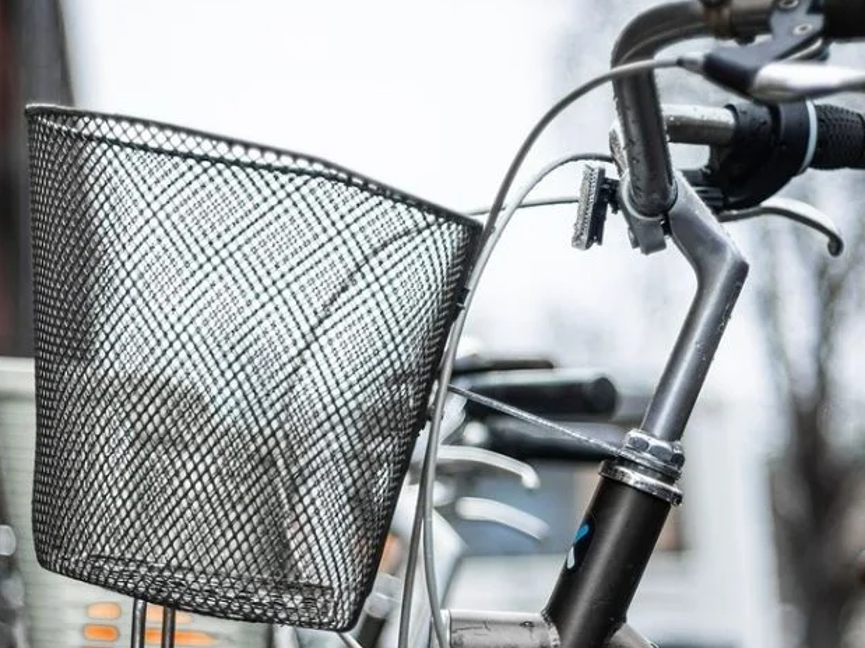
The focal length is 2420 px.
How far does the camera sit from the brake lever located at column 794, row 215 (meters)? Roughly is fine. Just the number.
1.34
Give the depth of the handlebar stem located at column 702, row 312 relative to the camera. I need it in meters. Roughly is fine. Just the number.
1.21
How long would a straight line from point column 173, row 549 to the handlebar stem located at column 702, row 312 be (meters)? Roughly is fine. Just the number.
0.31
